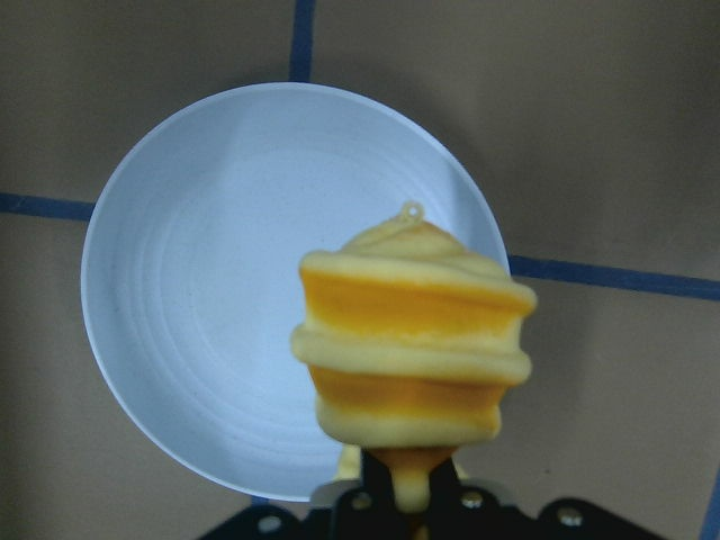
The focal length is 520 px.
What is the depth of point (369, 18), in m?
0.239
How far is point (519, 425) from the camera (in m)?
0.276
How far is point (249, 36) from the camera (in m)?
0.244
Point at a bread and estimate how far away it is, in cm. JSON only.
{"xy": [411, 336], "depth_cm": 13.1}
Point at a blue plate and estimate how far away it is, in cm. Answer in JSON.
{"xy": [214, 316], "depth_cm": 27.0}
